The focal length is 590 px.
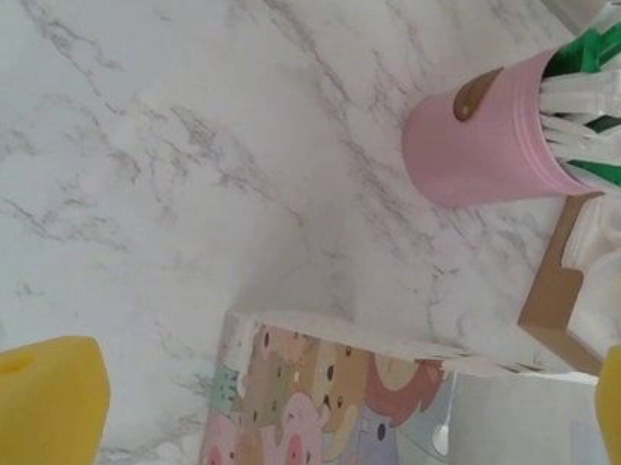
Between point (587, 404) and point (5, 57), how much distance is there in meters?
0.39

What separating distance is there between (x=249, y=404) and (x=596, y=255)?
35.8 cm

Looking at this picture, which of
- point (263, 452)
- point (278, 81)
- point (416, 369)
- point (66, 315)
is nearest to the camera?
point (416, 369)

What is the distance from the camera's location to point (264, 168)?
452 millimetres

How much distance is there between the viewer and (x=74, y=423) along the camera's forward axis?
0.295ft

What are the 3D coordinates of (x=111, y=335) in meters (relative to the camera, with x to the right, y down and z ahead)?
(-0.131, 0.068, 0.402)

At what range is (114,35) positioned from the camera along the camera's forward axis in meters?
0.41

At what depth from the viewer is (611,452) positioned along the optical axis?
91mm

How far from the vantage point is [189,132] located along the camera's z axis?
1.405 ft

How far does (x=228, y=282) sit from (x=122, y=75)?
0.17 m

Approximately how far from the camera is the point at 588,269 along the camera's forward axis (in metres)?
0.52

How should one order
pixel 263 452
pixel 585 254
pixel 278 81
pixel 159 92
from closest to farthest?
pixel 263 452 → pixel 159 92 → pixel 278 81 → pixel 585 254

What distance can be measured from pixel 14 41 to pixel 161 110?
0.331 feet

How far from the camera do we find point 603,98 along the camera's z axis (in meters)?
0.32

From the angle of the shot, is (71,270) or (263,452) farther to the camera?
(71,270)

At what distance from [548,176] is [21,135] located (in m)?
0.35

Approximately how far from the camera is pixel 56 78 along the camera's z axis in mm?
391

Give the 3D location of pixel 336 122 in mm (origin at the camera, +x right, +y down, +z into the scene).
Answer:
(22, -92, 481)

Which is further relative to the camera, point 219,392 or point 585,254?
point 585,254

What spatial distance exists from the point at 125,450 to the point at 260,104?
26.2cm

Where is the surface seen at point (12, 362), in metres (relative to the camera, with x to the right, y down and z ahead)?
(-0.042, 0.018, 0.086)

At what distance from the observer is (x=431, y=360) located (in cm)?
21.1

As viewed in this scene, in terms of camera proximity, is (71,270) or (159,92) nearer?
(71,270)
